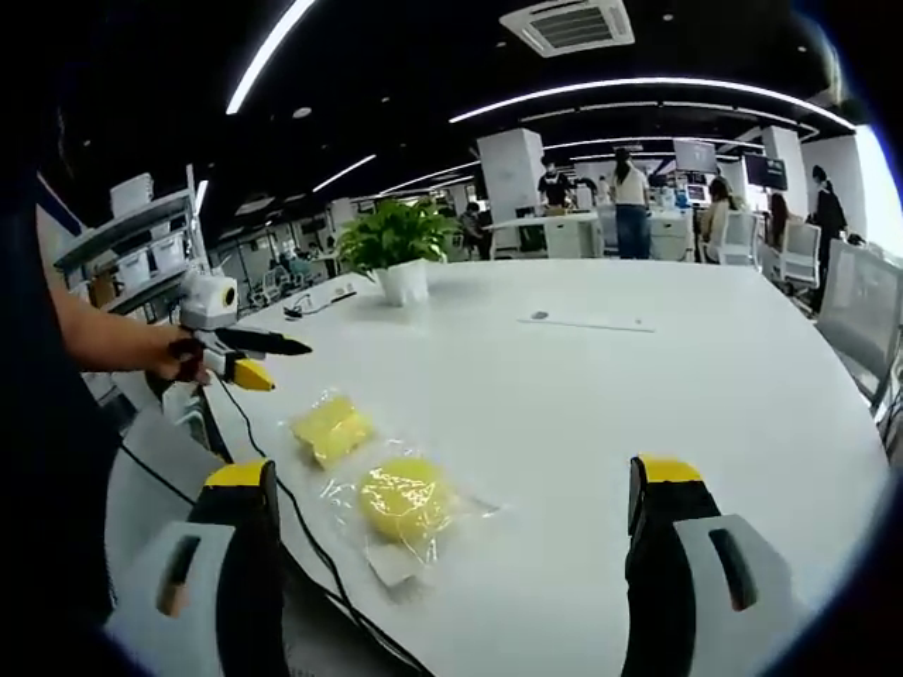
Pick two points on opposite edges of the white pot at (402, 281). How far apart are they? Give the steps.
Actual size ≈ 12.9 cm
Edges: (384, 289), (425, 279)
Apparent size = √((425 − 384)² + (289 − 279)²) = 42 px
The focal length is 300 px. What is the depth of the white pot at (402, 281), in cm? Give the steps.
Distance from the camera = focal length × actual size ÷ apparent size = 300 × 12.9 ÷ 42 = 92.1 cm
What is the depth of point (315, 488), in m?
0.287
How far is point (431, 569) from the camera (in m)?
0.188
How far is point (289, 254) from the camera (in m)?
5.349
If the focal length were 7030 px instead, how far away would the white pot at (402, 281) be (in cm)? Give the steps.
Distance from the camera = focal length × actual size ÷ apparent size = 7030 × 12.9 ÷ 42 = 2159.2 cm
